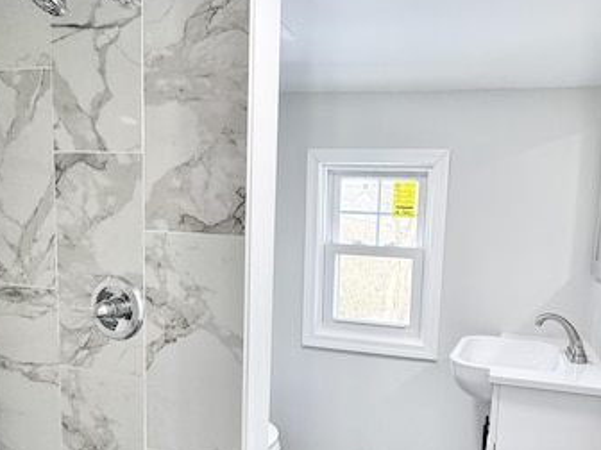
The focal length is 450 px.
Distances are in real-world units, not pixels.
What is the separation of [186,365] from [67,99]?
35.9 inches

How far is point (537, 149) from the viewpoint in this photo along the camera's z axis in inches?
80.0

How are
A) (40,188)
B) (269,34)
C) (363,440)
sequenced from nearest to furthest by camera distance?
(269,34)
(40,188)
(363,440)

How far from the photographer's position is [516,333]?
200 centimetres

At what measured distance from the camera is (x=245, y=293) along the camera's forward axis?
4.52 feet

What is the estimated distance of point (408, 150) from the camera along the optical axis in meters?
2.31

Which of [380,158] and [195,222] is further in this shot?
[380,158]

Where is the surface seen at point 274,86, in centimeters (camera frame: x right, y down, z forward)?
(-5, -41, 150)

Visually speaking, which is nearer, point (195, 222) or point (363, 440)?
point (195, 222)

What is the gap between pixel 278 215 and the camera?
2641 millimetres

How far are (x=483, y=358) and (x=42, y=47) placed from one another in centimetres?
198

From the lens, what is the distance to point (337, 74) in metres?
2.25

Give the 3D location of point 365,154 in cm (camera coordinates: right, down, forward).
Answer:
(37, -36, 241)

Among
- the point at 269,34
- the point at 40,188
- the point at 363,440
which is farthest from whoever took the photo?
the point at 363,440

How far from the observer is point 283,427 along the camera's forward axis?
2575 mm

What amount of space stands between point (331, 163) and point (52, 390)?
5.18 ft

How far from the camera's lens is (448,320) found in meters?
2.16

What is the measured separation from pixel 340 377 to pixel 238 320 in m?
1.23

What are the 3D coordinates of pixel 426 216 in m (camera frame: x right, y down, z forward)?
(0.68, -0.04, 2.31)

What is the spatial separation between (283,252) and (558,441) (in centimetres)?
176

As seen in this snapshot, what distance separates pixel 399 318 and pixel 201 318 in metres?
1.25

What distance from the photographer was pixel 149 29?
1.57 meters

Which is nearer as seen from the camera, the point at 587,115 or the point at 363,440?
the point at 587,115
